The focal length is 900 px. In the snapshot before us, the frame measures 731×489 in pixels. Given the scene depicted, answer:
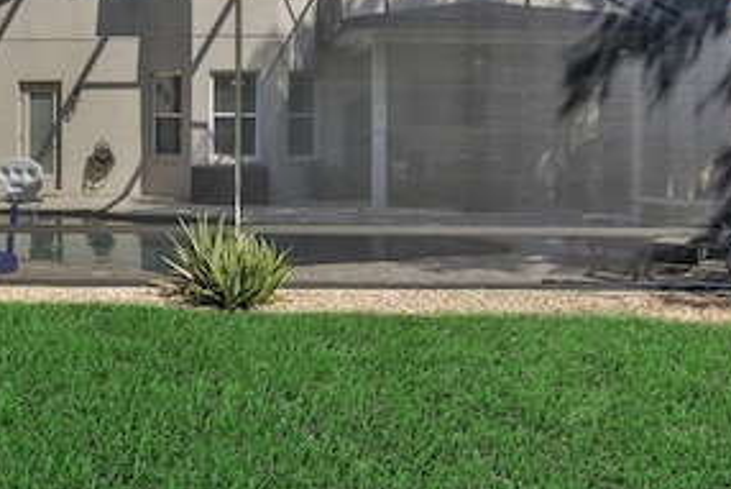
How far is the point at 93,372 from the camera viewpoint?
545cm

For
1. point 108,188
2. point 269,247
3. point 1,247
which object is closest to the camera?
point 269,247

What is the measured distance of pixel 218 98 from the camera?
14177 millimetres

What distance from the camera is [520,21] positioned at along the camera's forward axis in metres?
9.30

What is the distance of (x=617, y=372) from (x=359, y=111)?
14.6 ft

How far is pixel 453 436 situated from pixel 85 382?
2118 mm

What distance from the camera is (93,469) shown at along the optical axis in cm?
414

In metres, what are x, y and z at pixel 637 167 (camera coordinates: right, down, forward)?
(2.67, -0.80, 9.47)

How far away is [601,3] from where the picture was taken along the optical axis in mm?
9559

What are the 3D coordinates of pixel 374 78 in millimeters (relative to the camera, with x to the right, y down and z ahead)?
(81, -1777, 9565)

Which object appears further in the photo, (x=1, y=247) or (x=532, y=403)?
(x=1, y=247)

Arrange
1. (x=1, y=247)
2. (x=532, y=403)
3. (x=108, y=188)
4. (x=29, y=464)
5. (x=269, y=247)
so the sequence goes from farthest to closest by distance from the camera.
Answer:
(x=108, y=188), (x=1, y=247), (x=269, y=247), (x=532, y=403), (x=29, y=464)

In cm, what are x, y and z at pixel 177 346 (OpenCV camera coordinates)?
(-129, 69, 613)

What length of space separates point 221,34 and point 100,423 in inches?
406

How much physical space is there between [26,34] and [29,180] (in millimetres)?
4610

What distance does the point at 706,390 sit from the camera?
5.95 m

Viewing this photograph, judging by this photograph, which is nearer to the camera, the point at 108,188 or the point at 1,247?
the point at 1,247

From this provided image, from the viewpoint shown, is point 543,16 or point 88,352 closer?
point 88,352

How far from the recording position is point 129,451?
4.36 meters

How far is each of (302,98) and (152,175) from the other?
4.60 metres

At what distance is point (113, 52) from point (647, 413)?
11.1 m

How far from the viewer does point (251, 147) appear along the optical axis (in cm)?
1253

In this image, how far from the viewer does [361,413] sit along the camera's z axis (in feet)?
16.6
